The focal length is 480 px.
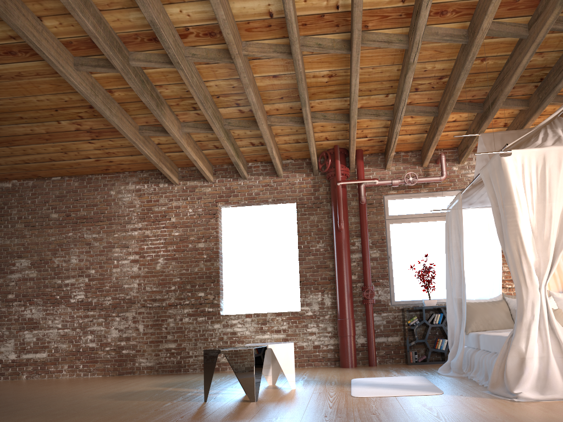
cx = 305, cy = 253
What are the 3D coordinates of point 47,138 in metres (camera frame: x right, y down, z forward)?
(-3.65, -1.61, 6.85)

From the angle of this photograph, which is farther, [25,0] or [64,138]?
[64,138]

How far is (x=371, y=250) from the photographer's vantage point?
7.71 meters

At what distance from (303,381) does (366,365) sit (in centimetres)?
184

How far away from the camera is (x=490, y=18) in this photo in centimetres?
432

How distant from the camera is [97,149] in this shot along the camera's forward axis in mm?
7267

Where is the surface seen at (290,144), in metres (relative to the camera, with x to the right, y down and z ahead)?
(-0.25, -1.66, 7.43)

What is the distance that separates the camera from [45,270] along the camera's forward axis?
26.6 ft

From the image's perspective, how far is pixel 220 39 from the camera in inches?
191

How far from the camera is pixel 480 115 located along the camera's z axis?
6.54 metres

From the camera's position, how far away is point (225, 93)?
19.2ft

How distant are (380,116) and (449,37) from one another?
1.71 metres

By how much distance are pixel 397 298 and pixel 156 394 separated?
3972 millimetres

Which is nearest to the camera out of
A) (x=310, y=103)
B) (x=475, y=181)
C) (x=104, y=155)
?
(x=475, y=181)

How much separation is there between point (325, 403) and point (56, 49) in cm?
421

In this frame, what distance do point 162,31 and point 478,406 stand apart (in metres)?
4.12

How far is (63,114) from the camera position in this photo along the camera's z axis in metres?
6.19

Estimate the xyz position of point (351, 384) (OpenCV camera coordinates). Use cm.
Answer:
(50, 144, 529)

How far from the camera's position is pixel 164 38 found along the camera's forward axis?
4.39 metres

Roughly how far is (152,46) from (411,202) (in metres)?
4.59

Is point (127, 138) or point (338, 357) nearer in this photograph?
point (127, 138)

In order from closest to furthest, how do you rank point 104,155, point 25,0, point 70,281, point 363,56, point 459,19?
point 25,0 → point 459,19 → point 363,56 → point 104,155 → point 70,281

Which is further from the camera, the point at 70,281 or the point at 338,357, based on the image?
the point at 70,281
